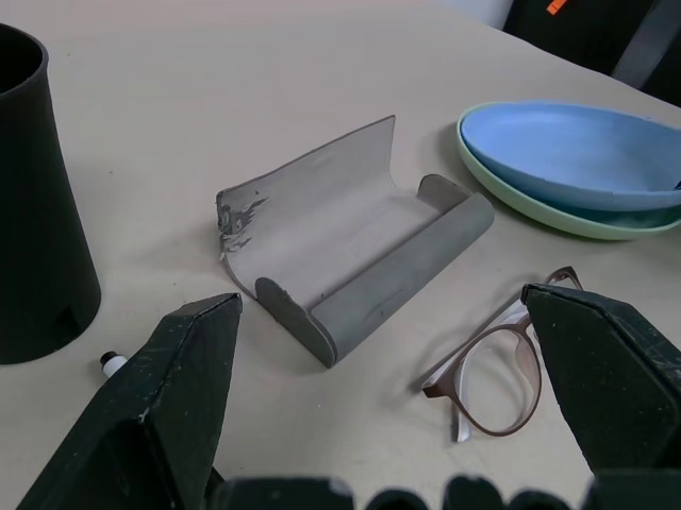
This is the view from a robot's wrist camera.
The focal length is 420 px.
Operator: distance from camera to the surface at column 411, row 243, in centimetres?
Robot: 22.7 cm
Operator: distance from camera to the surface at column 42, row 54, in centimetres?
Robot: 13.2 cm
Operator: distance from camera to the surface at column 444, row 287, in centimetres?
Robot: 24.2 cm
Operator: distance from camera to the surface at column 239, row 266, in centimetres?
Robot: 22.0 cm
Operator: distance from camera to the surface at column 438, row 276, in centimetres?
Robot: 24.7 cm
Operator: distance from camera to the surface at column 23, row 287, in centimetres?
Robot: 14.8 cm
